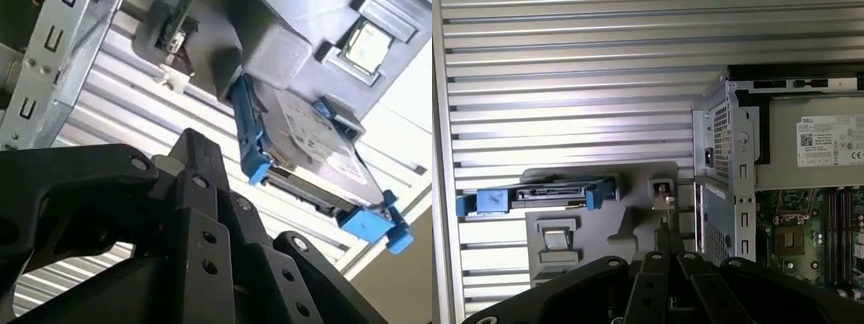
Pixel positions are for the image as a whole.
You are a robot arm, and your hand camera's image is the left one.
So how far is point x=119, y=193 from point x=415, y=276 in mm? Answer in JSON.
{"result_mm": 1895}
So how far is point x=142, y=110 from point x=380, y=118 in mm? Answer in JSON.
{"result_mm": 224}
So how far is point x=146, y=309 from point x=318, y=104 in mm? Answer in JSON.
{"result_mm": 325}
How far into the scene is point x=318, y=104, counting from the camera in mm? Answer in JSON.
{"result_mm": 372}
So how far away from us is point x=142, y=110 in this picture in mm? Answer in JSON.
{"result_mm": 378}
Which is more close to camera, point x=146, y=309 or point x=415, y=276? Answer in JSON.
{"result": "point x=146, y=309"}
